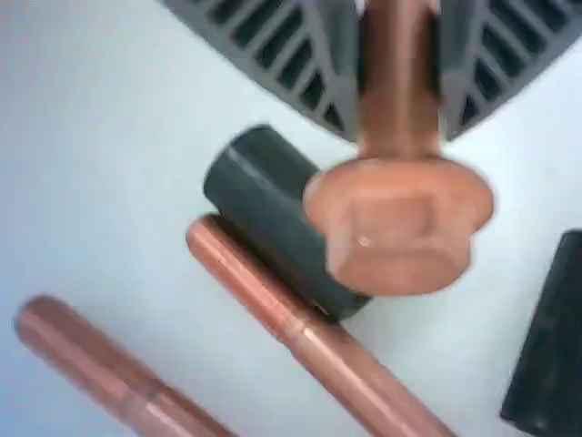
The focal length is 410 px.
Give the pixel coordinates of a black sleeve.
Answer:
[259, 210]

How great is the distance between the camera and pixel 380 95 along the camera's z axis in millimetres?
80

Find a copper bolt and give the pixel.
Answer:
(399,222)

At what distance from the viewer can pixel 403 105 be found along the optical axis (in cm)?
7.9

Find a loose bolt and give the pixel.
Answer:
(299, 324)

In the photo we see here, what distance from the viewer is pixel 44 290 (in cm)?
18.8

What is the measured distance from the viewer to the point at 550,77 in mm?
152

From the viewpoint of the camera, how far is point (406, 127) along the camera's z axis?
7.9cm

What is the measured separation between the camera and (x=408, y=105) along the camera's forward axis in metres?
0.079

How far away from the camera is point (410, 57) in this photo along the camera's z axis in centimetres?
7.9

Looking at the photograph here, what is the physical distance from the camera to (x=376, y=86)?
8.1 cm
